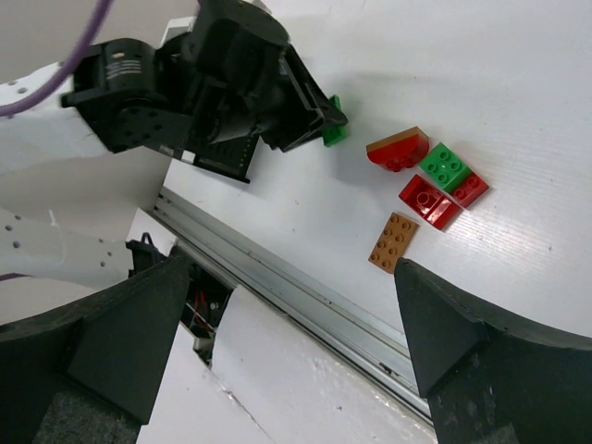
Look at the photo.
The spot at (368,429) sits 38 cm from the camera.
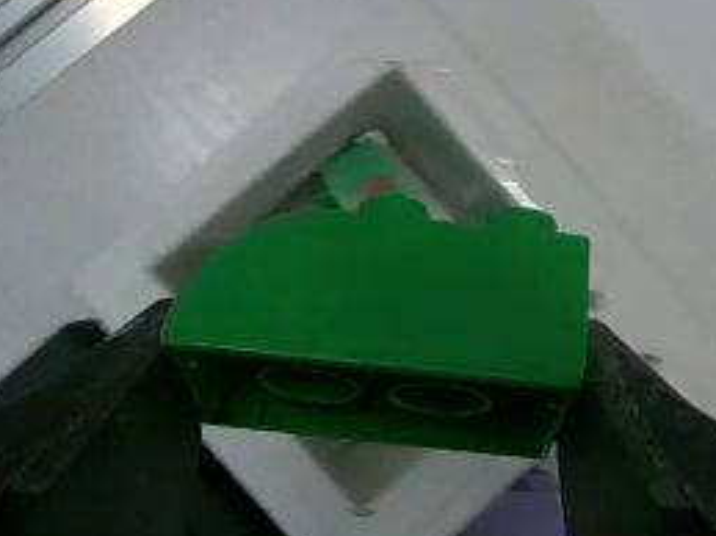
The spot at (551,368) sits 12 cm from the camera.
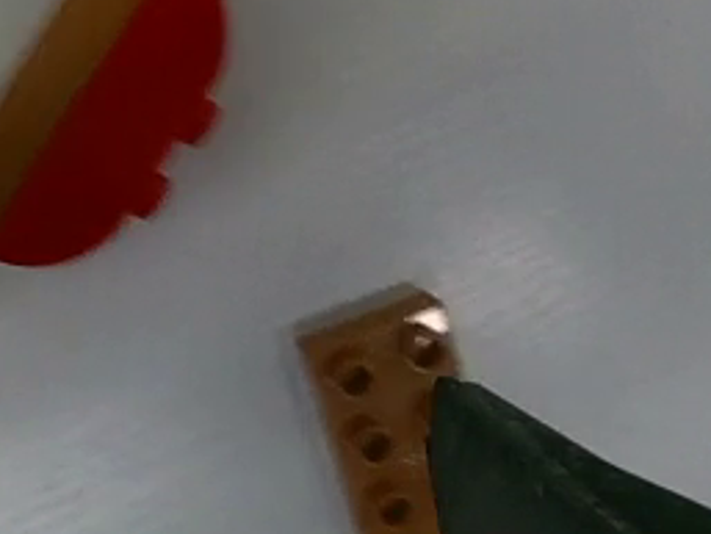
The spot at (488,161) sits 24 cm from the camera.
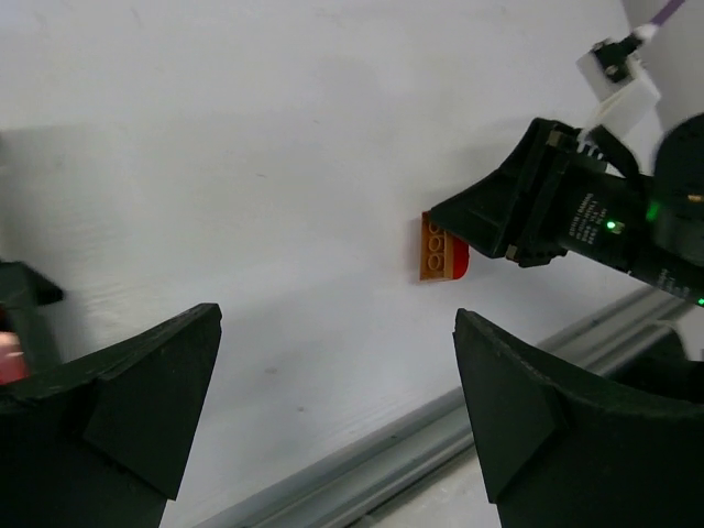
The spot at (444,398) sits 42 cm from the camera.
